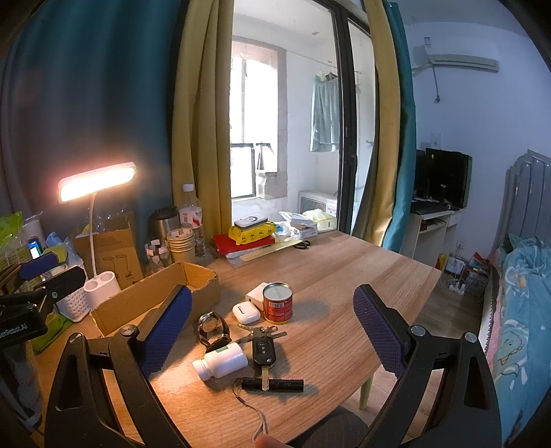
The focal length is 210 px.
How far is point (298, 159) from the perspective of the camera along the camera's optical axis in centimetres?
251.5

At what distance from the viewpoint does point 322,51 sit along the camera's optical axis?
1697 mm

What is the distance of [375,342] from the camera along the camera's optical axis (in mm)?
79

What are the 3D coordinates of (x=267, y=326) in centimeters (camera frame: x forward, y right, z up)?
(36.4, -0.9, -18.6)

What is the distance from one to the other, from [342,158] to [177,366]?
1200 mm

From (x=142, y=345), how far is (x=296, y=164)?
2.62 metres

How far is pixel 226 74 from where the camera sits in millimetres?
481

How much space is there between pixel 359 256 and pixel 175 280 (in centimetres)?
50.4

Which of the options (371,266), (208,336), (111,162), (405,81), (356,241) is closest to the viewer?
(208,336)

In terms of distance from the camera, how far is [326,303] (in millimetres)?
415

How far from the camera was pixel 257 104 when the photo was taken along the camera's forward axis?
214.4 centimetres

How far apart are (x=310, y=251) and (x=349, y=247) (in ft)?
0.43

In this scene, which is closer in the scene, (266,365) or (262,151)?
(266,365)

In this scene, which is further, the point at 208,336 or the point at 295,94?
the point at 295,94

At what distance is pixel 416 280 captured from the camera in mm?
441

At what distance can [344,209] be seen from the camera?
124.8 cm

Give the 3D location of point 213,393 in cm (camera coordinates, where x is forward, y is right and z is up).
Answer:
(22.5, -8.4, -23.8)

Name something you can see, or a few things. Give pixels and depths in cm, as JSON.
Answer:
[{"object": "car key", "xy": [263, 351], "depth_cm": 28.6}, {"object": "white pill bottle", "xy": [222, 360], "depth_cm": 24.8}, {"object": "wooden table", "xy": [344, 269], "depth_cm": 53.5}, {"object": "earbud case", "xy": [245, 312], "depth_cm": 37.4}, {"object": "black cylinder", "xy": [273, 384], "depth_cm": 22.9}, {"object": "watch", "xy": [212, 327], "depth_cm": 34.5}]
